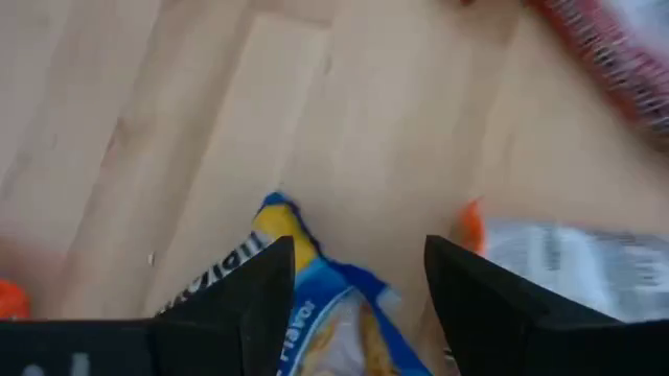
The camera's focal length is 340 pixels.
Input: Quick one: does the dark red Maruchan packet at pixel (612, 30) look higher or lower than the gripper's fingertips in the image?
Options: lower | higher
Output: higher
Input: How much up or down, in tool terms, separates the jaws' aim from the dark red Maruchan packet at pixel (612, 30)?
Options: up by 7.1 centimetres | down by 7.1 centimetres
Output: up by 7.1 centimetres
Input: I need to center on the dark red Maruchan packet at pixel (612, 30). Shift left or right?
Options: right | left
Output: right
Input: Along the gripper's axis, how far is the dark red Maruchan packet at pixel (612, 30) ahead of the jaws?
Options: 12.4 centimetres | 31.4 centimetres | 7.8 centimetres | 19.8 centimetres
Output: 7.8 centimetres
